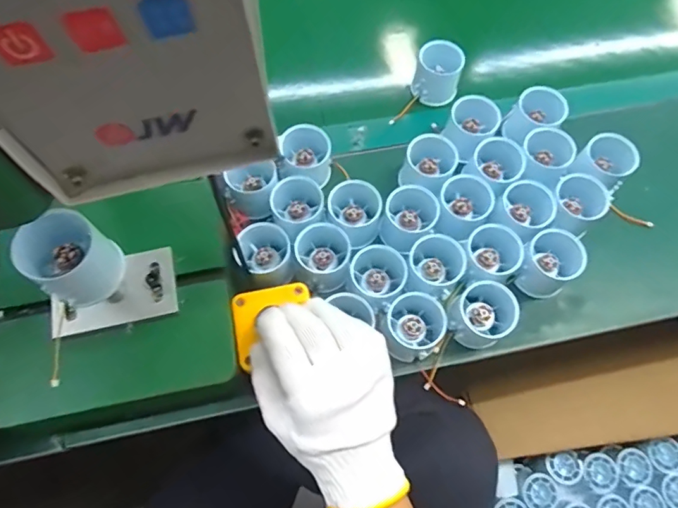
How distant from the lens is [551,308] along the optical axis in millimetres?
487

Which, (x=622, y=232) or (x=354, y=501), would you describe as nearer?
(x=354, y=501)

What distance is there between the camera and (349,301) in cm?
43.5

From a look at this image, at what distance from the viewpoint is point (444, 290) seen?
474 millimetres

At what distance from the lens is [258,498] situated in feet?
1.846

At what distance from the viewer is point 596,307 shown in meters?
0.490

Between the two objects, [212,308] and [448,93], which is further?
[448,93]

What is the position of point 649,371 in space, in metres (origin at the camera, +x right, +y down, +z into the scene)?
(0.493, 0.186, 0.778)

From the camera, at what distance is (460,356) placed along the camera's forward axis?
0.470 meters

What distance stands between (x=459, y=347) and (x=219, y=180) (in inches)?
11.31

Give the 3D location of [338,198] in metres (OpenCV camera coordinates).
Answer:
(-0.001, -0.057, 0.507)

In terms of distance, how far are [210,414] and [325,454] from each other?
0.131 m

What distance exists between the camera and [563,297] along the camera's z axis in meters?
0.493

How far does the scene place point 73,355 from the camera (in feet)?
1.279

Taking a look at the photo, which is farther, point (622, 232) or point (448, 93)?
point (448, 93)

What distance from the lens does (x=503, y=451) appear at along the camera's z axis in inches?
28.30

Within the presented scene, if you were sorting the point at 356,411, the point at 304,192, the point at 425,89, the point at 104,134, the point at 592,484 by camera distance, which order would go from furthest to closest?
the point at 592,484 → the point at 425,89 → the point at 304,192 → the point at 356,411 → the point at 104,134

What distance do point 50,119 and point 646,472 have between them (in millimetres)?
935

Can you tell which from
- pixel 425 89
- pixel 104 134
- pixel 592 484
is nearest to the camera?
pixel 104 134

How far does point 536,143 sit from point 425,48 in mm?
167

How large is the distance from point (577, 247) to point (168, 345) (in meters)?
0.378

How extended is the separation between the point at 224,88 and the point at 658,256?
51.9 cm

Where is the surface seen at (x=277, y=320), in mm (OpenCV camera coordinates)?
(-47, 51, 375)
